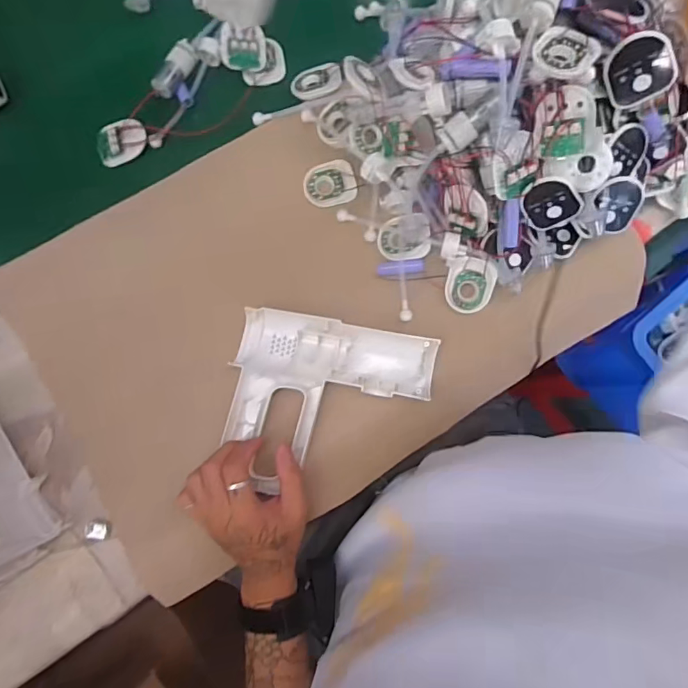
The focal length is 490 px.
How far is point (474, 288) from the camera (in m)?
0.507
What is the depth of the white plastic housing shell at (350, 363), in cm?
50.8
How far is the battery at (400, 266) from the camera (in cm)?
52.4
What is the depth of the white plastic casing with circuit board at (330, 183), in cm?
54.8
